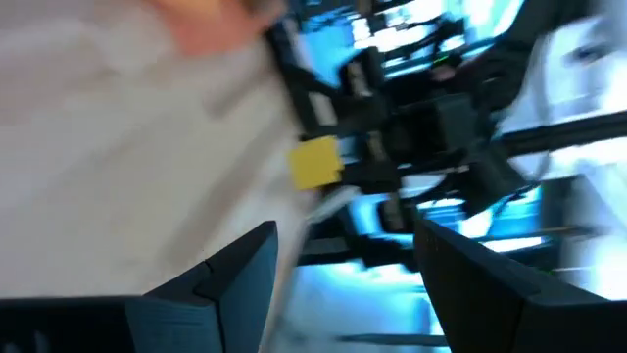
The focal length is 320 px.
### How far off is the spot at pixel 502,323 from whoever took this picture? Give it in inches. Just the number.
2.5

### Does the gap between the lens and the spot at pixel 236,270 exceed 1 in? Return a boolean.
true

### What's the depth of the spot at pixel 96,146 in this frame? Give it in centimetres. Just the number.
23.8

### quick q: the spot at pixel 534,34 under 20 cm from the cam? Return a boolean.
false

